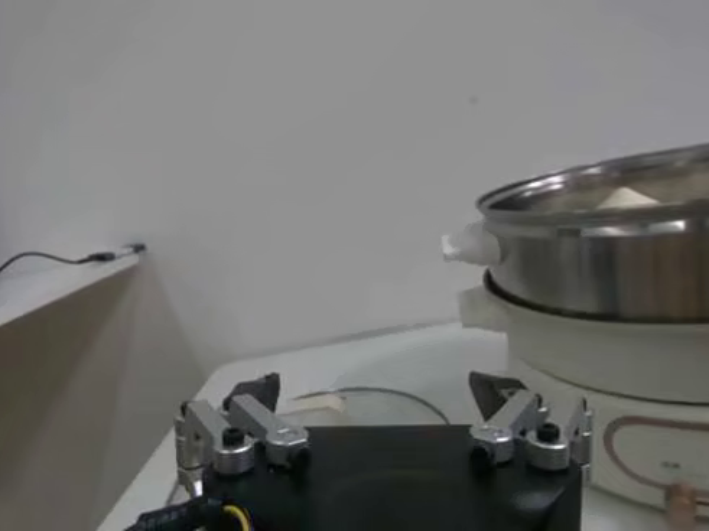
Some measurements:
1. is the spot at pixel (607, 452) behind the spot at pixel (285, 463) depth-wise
Yes
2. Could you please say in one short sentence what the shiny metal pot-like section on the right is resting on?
It is resting on the cream-coloured base of the appliance.
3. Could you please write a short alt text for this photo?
A robot gripper faces a white surface with a metal and cream-coloured cooking appliance on the right.
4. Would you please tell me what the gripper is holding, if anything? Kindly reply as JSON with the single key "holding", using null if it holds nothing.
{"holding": null}
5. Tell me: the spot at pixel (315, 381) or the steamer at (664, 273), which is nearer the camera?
The steamer at (664, 273)
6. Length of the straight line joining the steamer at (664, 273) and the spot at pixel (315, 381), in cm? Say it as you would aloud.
Forty-seven centimetres
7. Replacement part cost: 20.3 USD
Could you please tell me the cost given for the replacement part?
20.3 USD
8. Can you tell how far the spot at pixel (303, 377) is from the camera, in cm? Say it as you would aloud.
Sixty-seven centimetres
